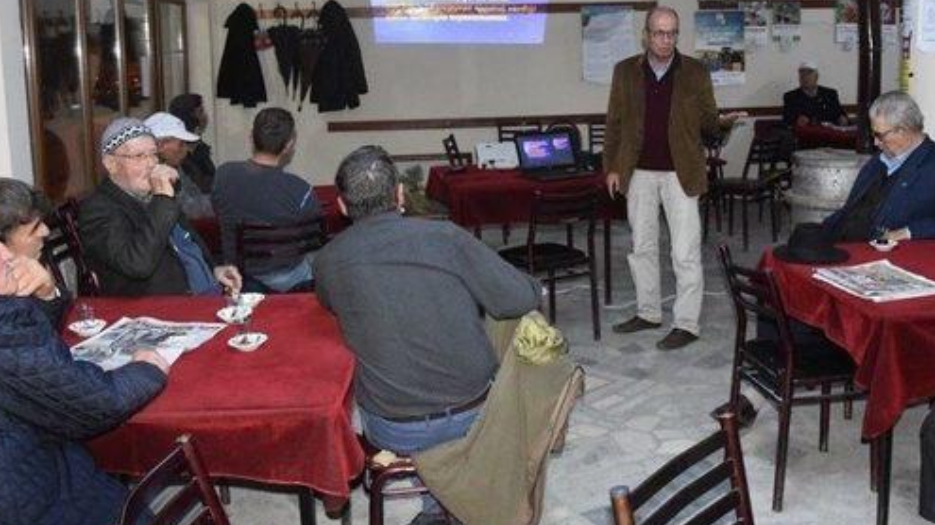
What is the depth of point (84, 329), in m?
2.68
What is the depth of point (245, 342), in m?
2.50
